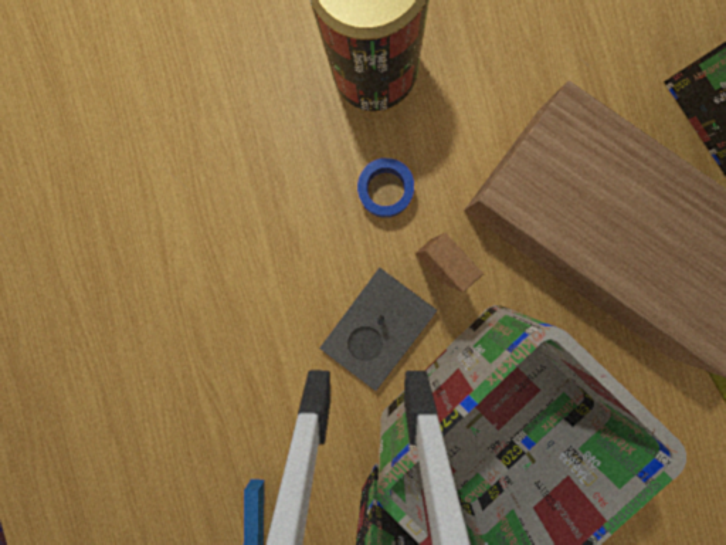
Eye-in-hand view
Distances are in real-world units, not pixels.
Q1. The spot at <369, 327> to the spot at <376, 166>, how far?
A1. Roughly 13.7 centimetres

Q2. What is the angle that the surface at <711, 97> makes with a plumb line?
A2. Roughly 0°

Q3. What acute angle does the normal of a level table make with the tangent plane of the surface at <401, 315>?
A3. Roughly 90°

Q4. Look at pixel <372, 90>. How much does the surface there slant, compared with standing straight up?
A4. Roughly 0°

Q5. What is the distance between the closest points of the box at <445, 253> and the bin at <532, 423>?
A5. Roughly 4.2 centimetres

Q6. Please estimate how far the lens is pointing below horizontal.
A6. Roughly 86°

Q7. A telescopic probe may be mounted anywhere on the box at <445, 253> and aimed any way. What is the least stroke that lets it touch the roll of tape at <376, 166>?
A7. Roughly 3.4 centimetres

